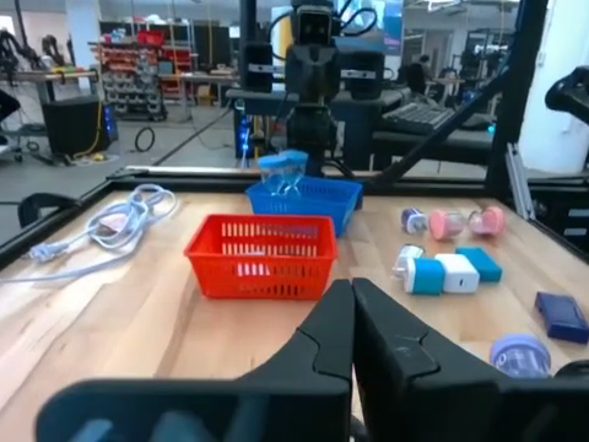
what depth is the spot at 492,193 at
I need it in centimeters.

73.1 cm

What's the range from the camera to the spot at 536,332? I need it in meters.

0.364 m

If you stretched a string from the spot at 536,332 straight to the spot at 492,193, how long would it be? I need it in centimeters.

42.5 cm

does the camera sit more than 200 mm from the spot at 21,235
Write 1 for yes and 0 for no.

1

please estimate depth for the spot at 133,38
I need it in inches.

180.4 in

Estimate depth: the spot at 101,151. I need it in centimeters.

430.6 cm

